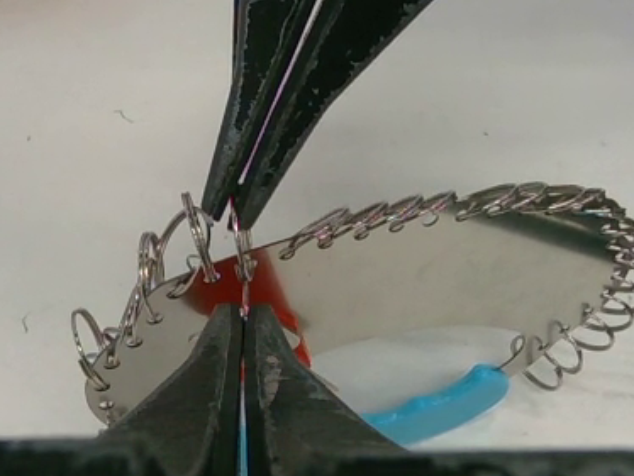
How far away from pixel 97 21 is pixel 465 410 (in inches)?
13.39

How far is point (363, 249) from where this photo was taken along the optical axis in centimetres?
17.1

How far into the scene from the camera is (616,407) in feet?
0.846

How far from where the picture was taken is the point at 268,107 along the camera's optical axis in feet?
0.410

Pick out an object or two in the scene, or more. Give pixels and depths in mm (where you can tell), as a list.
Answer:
- table (7, 166): 359 mm
- keyring (431, 214)

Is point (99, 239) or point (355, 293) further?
point (99, 239)

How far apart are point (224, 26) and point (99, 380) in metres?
0.295

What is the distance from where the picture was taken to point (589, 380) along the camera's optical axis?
264 mm

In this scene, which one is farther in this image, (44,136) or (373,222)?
(44,136)

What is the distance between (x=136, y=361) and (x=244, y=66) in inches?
3.37

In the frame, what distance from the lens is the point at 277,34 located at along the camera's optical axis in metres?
0.113

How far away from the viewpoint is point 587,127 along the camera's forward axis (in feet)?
1.098

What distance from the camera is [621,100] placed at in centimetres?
34.3

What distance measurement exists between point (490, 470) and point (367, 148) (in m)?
0.313

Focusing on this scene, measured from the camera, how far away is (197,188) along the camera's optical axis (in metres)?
0.336

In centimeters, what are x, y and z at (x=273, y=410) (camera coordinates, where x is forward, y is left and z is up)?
(8.6, 0.6, -2.3)

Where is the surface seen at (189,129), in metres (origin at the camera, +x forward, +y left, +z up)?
(0.361, 0.071, 0.060)

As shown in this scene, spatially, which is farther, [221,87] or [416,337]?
[221,87]
